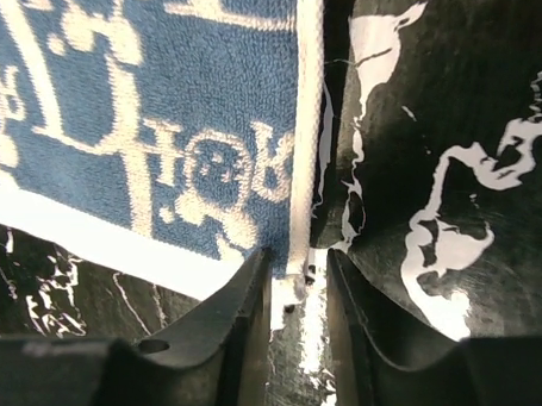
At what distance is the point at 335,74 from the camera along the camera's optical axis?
0.12m

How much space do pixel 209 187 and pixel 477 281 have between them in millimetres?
90

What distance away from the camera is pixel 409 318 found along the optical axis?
88 mm

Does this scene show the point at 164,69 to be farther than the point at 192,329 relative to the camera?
Yes

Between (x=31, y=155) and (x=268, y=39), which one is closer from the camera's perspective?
(x=268, y=39)

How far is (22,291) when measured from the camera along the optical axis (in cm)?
28.5

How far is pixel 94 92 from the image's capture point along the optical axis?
0.523ft

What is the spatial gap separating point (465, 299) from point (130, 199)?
124 mm

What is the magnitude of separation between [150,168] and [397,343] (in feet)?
0.38

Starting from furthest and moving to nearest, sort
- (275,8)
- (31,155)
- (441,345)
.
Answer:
(31,155)
(275,8)
(441,345)

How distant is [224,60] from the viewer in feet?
0.43

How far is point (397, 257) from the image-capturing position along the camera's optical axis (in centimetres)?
14.4

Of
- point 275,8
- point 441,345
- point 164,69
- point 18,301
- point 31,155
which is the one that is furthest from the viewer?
point 18,301

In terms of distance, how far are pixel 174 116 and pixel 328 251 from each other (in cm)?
6.4

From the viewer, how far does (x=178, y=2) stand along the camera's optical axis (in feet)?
0.42

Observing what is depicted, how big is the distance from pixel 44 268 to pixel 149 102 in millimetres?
150

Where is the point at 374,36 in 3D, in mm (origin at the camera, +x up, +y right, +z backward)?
(41, 26, -113)

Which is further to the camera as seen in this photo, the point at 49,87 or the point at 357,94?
the point at 49,87

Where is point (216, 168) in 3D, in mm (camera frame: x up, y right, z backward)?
(11, -17, -152)

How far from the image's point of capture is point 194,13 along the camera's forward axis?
0.13 metres

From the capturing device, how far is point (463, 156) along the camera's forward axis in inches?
4.64

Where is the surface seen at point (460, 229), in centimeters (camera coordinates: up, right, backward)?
(-0.7, 5.4, -12.9)

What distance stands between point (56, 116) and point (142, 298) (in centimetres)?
9.5
